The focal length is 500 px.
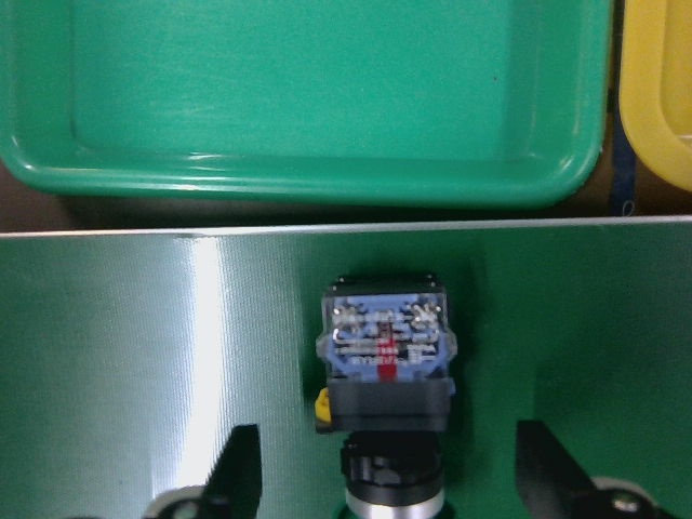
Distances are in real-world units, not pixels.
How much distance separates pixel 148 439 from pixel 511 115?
0.624 feet

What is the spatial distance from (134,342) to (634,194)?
8.10 inches

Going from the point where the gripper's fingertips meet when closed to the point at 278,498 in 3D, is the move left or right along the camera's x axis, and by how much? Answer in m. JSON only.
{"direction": "left", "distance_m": 0.036}

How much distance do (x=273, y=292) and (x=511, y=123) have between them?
126 millimetres

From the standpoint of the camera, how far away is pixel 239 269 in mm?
165

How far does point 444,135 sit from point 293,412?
0.130 m

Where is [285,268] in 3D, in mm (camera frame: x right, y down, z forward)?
(-20, 3, 163)

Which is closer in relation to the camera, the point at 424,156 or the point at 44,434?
the point at 44,434

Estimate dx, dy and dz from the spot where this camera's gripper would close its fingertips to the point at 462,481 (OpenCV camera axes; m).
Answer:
(0.025, 0.015, 0.003)

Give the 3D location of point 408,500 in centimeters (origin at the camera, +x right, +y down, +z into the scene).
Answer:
(1.6, 6.3, 13.2)

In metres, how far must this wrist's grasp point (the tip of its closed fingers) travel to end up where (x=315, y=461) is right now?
0.026

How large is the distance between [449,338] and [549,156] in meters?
0.101

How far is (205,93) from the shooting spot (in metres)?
0.226

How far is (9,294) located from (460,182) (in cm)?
16.9

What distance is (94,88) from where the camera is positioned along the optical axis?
0.230m

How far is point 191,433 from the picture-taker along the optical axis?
173 millimetres

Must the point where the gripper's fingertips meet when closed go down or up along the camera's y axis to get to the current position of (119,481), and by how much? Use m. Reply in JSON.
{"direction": "down", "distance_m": 0.021}

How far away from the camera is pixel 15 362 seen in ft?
0.580

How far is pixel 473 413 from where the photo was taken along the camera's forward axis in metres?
0.161

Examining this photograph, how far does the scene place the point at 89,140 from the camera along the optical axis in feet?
0.763

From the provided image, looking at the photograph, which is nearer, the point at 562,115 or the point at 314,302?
the point at 314,302

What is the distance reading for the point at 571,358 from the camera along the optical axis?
156mm

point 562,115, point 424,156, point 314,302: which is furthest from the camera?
point 424,156

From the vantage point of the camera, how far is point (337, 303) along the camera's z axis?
0.474ft

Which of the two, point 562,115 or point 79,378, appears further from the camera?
point 562,115

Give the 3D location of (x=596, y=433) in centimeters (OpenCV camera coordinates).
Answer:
(7.8, 5.4, 15.7)

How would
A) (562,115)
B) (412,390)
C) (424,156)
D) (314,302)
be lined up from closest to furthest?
1. (412,390)
2. (314,302)
3. (562,115)
4. (424,156)
